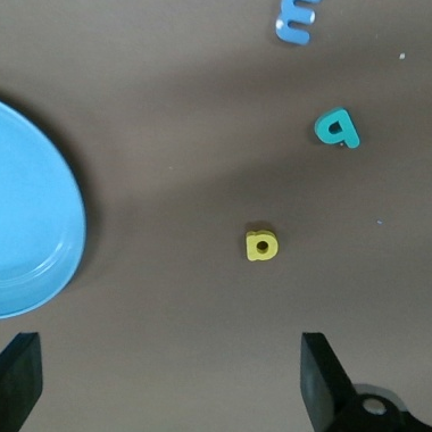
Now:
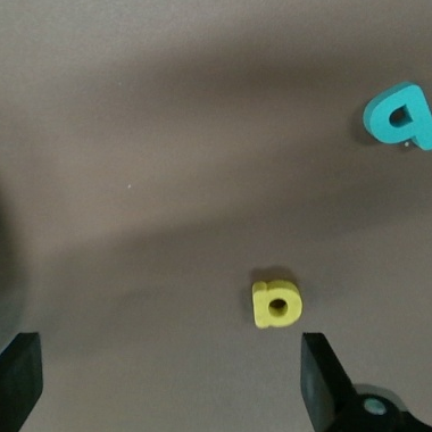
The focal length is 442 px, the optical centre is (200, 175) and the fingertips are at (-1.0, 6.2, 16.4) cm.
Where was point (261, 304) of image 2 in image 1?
[252, 245]
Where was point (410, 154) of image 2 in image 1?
[343, 150]
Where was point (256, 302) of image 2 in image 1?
[248, 243]
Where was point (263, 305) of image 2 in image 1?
[253, 245]
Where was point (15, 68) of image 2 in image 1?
[95, 83]
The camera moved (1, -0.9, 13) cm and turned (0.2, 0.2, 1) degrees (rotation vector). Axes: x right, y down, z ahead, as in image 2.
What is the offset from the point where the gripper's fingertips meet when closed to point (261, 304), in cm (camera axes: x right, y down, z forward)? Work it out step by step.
Same point in image 1: (252, 245)
Lens distortion: small
Without the rotation = (252, 245) rotated by (-0.2, -0.2, -1) degrees = (252, 246)
Disparity in y = 246 - 304 = -58 px
Pixels from centre = 246 - 175 = 71 px
Depth = (focal length · move down - pixels from centre · move ahead) / disparity = (442 · (-0.9) - 71 · 13) / (-58) = (-397.8 - 923) / (-58) = -1320.8 / (-58) = 22.8 cm
Right of the camera = (x - centre x) · depth / focal length = (261 - 200) · 22.8 / 442 = 3.1 cm
Down from the camera = (y - centre y) · depth / focal length = (304 - 175) · 22.8 / 442 = 6.7 cm
From the fingertips = (right, down, depth) - fingertips = (3.1, 6.7, 22.8) - (-1.0, 6.2, 16.4) = (4.1, 0.5, 6.4) cm
Between the fingers? no
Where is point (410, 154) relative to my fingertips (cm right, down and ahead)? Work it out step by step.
Same point in image 1: (343, 150)
Lens distortion: small
Without the rotation = (343, 150) rotated by (-0.2, -0.2, -1) degrees = (341, 149)
Disparity in x = 341 - 410 = -69 px
Pixels from centre = 341 - 200 = 141 px
Depth = (focal length · move right - pixels from centre · move ahead) / disparity = (442 · 1 - 141 · 13) / (-69) = (442 - 1833) / (-69) = -1391 / (-69) = 20.2 cm
Right of the camera ≈ 9.7 cm
Down from the camera ≈ -1.0 cm
From the fingertips = (right, down, depth) - fingertips = (9.7, -1.0, 20.2) - (-1.0, 6.2, 16.4) = (10.7, -7.2, 3.8) cm
Between the fingers? no
